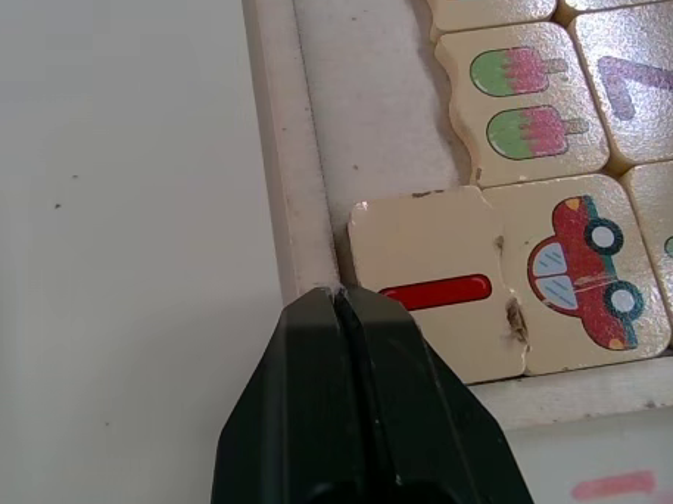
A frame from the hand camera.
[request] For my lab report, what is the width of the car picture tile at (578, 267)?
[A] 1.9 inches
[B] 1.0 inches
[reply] B
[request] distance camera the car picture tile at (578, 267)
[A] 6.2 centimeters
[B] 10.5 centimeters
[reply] B
